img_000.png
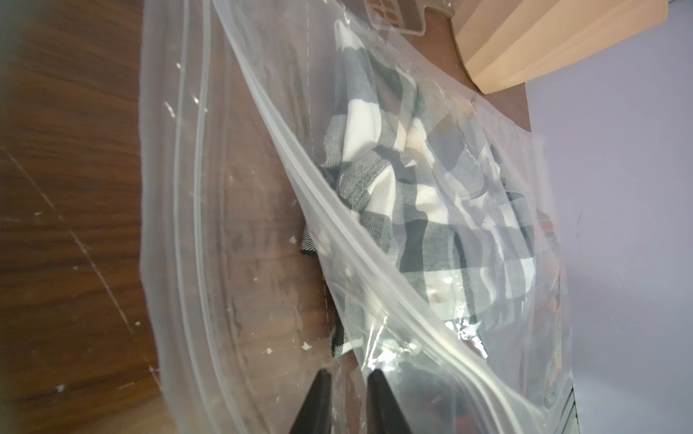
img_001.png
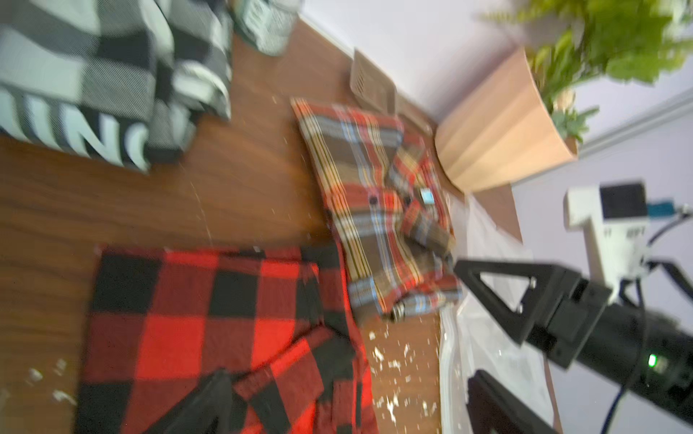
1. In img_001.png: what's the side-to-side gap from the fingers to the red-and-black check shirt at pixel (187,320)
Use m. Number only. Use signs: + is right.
-0.118
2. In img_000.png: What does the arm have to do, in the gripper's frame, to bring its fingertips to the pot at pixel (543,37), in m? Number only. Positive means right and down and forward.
(0.223, -0.140, 0.269)
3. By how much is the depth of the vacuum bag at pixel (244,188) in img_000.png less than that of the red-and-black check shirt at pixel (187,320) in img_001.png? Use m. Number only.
0.038
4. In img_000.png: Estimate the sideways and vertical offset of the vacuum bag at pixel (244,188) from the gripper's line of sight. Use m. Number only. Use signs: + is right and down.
(-0.059, -0.041)
